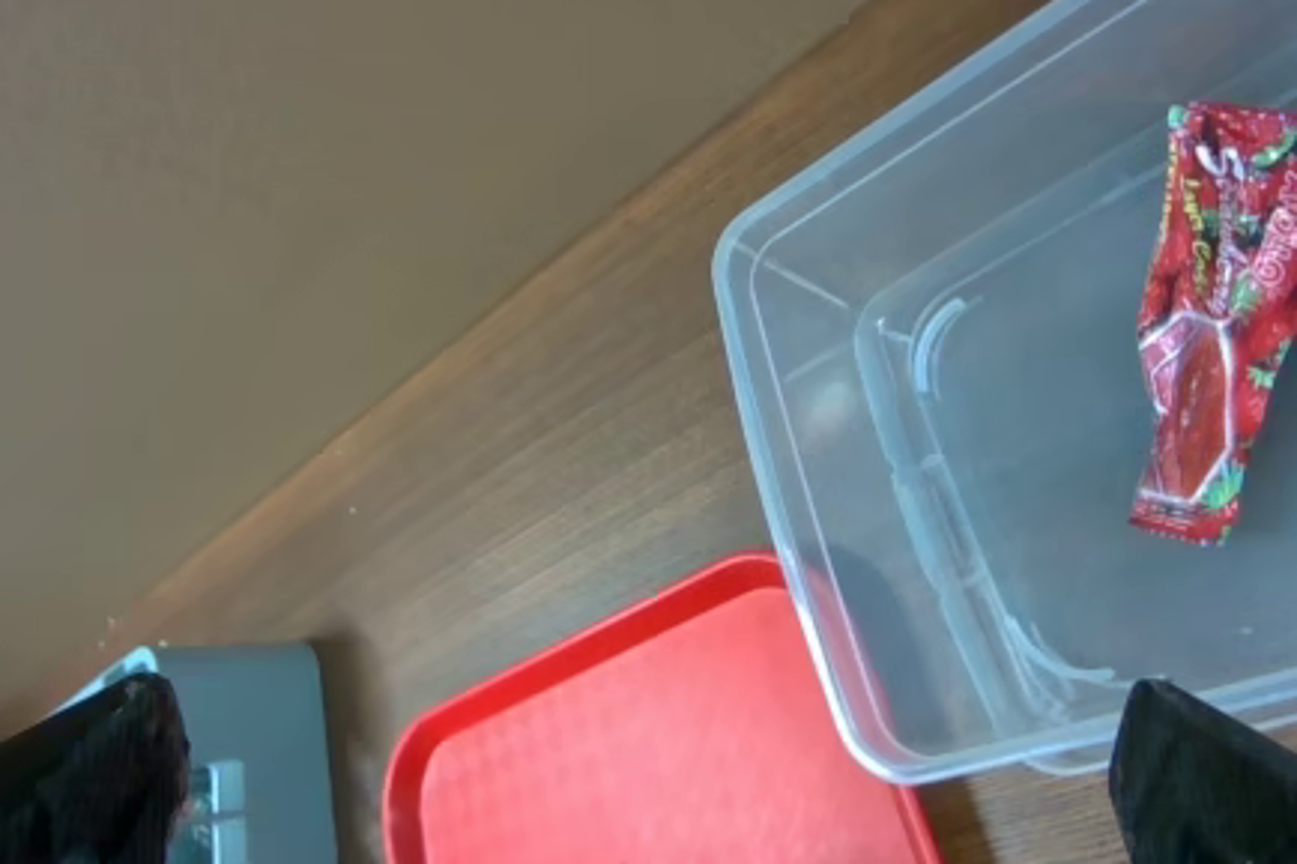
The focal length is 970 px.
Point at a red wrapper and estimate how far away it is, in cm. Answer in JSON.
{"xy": [1259, 159], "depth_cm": 29.7}
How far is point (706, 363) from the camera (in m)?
0.459
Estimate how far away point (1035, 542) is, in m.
0.339
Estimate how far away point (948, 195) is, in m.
0.338
